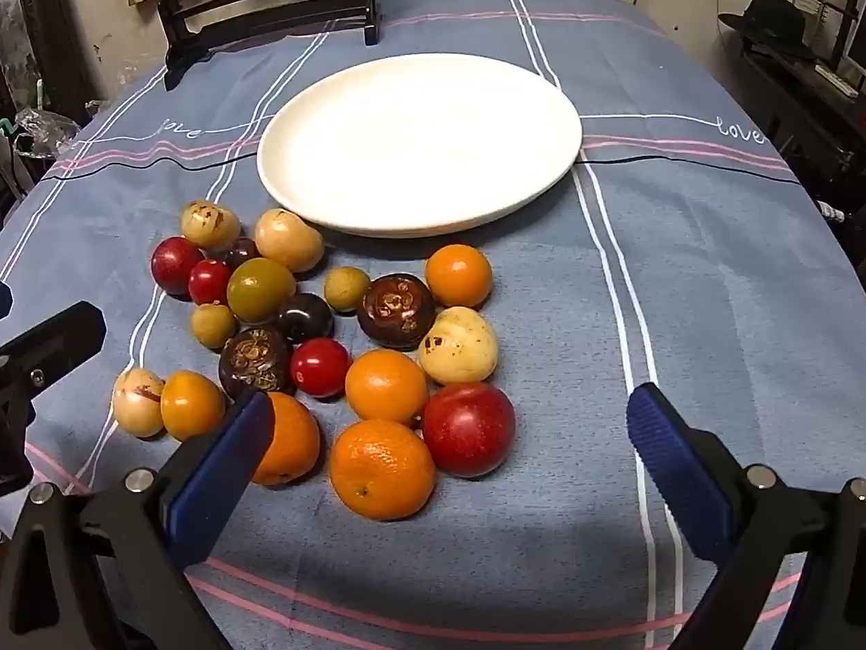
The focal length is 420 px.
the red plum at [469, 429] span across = 3.8 cm
